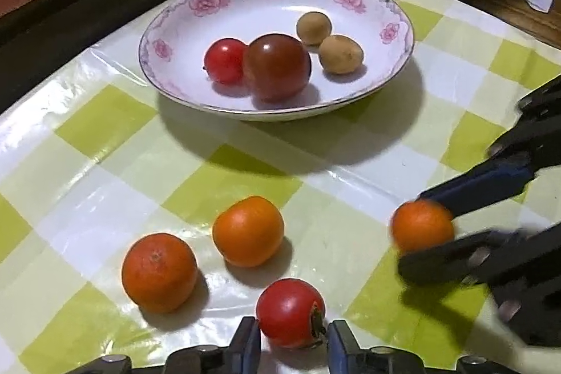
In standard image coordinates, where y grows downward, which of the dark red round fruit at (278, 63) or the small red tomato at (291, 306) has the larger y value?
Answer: The small red tomato
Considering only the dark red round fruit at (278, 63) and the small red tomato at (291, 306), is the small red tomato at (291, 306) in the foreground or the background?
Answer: The foreground
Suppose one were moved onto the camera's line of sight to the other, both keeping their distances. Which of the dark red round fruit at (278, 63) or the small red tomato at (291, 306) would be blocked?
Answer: The dark red round fruit
